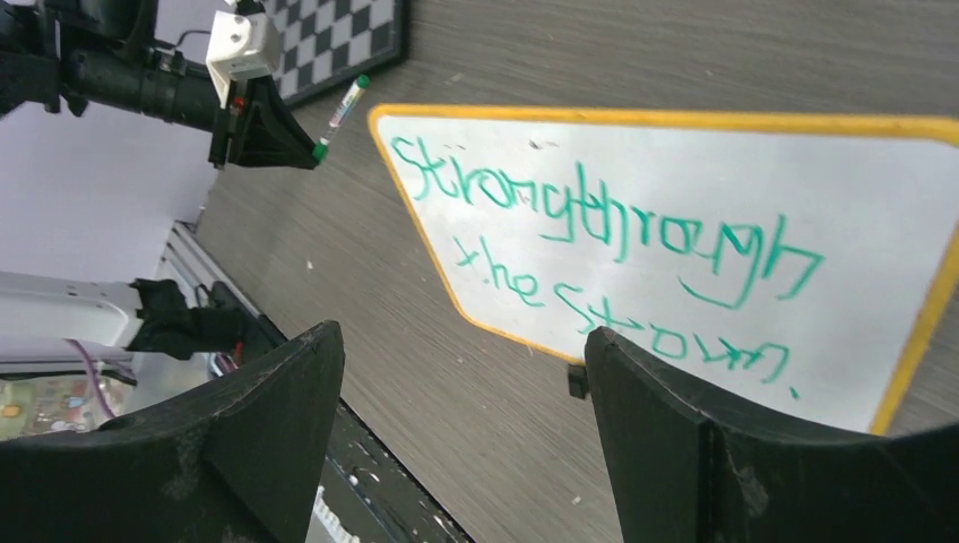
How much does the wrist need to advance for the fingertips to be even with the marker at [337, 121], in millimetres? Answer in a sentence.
Projected onto the approach axis, the distance from the fingertips to the marker at [337, 121] comes to 350 millimetres.
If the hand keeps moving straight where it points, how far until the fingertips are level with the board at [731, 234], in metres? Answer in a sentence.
Moving straight along its axis, the tool tip reaches the level of the board at [731, 234] after 0.071 metres.
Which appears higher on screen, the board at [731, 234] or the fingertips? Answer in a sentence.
The board at [731, 234] is higher in the camera image.
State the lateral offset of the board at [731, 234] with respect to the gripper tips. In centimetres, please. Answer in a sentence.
In the left-right direction, the board at [731, 234] is displaced from the claw by 11.7 centimetres right.
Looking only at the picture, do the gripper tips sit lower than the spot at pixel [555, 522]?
No.
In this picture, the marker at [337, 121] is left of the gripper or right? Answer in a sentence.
To line up with the marker at [337, 121], the gripper must shift left.
